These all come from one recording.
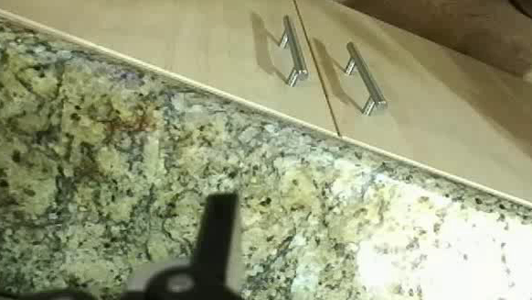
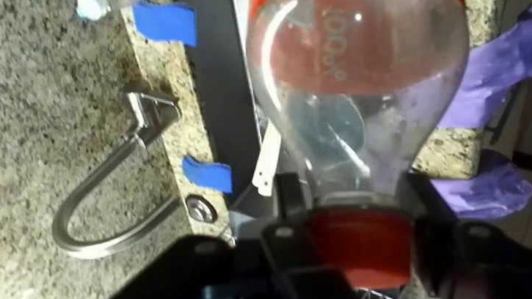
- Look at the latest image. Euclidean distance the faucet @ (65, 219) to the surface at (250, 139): 0.381 meters.
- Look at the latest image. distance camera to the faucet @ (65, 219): 0.815 meters.
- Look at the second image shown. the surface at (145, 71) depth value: 0.992 meters.
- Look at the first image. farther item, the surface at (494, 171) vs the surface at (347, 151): The surface at (494, 171).
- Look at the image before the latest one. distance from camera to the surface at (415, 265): 0.587 meters.
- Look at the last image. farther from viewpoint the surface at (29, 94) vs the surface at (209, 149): The surface at (209, 149).
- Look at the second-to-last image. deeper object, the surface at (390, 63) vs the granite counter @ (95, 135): The surface at (390, 63).
